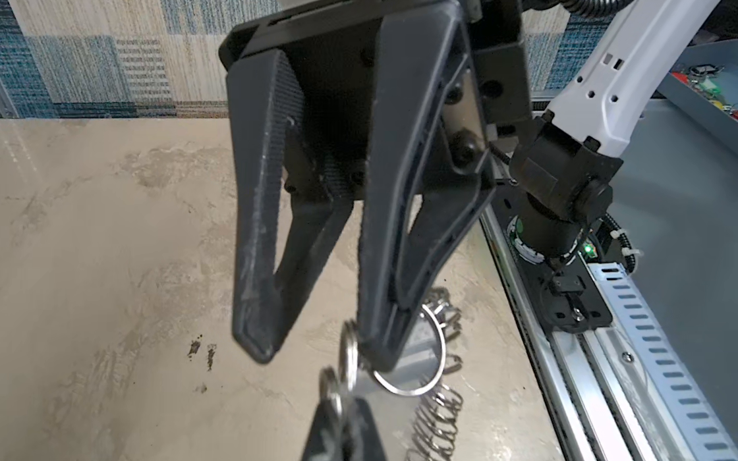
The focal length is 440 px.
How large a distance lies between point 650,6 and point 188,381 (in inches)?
18.89

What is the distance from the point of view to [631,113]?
37.8 centimetres

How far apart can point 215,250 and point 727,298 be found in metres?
0.539

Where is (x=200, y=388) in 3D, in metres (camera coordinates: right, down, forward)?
(-0.146, 0.124, 0.394)

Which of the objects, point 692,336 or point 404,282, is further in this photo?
point 692,336

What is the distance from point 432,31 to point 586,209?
1.164ft

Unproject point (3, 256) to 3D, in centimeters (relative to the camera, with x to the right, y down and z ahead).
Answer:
(-39.5, 2.5, 46.4)

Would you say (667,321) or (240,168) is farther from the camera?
(667,321)

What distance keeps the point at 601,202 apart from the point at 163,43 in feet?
1.936

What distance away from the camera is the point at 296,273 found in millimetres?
134

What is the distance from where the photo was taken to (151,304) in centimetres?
44.1

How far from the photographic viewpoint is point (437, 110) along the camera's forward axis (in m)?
0.110

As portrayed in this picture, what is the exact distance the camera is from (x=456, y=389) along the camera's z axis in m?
0.411

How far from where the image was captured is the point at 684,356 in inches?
17.54

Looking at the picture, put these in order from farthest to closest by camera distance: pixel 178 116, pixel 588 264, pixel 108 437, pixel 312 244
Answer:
1. pixel 178 116
2. pixel 588 264
3. pixel 108 437
4. pixel 312 244

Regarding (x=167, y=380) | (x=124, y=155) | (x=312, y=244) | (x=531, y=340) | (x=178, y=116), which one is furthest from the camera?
(x=178, y=116)

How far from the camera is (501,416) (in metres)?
0.400

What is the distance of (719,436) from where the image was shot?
1.319 ft

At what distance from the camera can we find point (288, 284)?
131mm

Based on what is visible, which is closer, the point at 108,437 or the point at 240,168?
the point at 240,168

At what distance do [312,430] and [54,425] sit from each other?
0.386 m

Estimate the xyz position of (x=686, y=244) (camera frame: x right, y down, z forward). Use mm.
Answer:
(359, 10, 532)

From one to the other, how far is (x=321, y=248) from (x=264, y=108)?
4.5 cm
